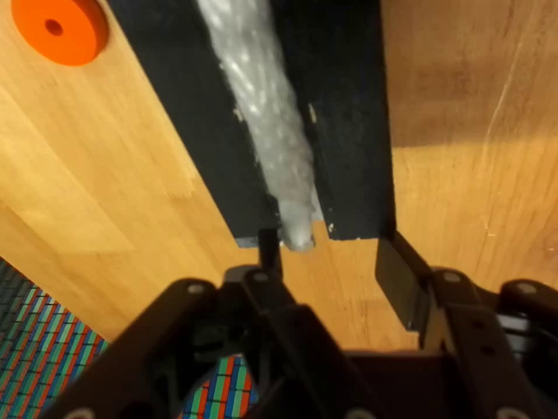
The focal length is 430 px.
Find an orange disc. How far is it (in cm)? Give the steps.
Pixel: (62, 25)
Edge pixels: (20, 32), (107, 32)
Apparent size = 107 − 20 = 87 px
Actual size ≈ 3.7 cm
Depth = focal length × actual size ÷ apparent size = 430 × 3.7 ÷ 87 = 18.3 cm
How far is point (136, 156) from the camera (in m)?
0.245
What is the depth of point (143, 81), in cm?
20.2
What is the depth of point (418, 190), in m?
0.227
